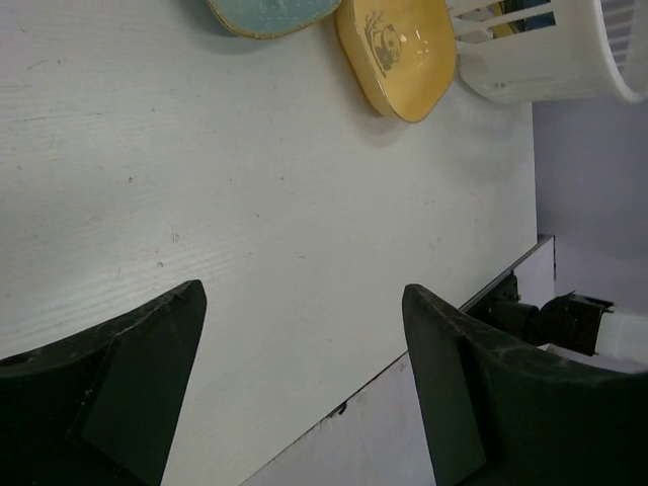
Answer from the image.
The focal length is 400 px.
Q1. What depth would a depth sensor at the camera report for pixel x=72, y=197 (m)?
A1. 0.217

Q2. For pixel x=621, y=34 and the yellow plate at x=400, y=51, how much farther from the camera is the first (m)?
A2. 0.158

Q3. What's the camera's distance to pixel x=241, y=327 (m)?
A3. 0.300

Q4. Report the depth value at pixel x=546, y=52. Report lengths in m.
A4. 0.377

